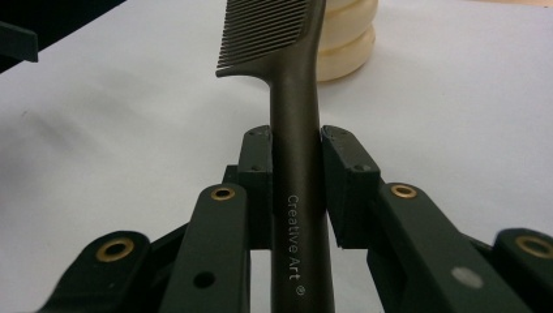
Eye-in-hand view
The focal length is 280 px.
Operator: What margin of depth does the point at (526,38) have over the point at (44,268)? Roughly is fine.
Robot: Roughly 5 centimetres.
Operator: Q: distance between the point at (326,123) and the point at (154,127)? Roughly is fine.
Robot: Roughly 17 centimetres.
Operator: Give me the depth of the point at (211,77). Roughly is fine.
Robot: Roughly 31 centimetres.
Operator: Of the point at (326,123) and the point at (275,58), which lies nearer to the camera?
Robot: The point at (275,58).
Operator: What's the depth of the point at (154,127) in this frame? Roughly is fine.
Robot: Roughly 28 centimetres.
Operator: Along the viewing direction, how far away is the point at (411,97)? Roughly is fine.
Robot: Roughly 24 centimetres.
Operator: how far between the point at (275,58) and the point at (411,97)
Roughly is fine.
Robot: Roughly 17 centimetres.
